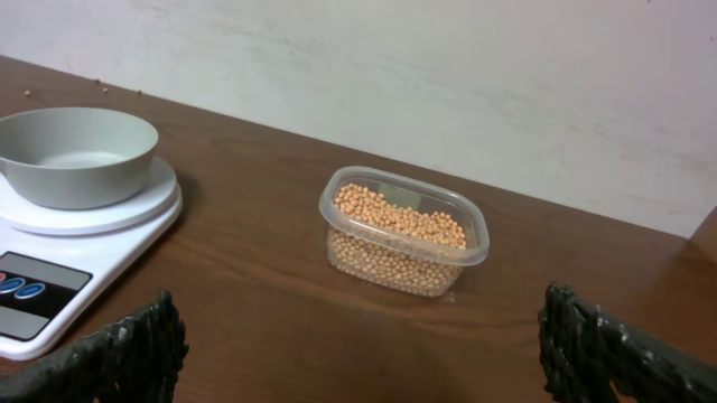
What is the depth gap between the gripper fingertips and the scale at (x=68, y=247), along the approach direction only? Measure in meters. about 0.162 m
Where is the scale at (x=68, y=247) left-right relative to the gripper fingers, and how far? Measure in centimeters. left by 22.0 cm
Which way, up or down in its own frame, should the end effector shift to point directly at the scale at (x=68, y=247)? down
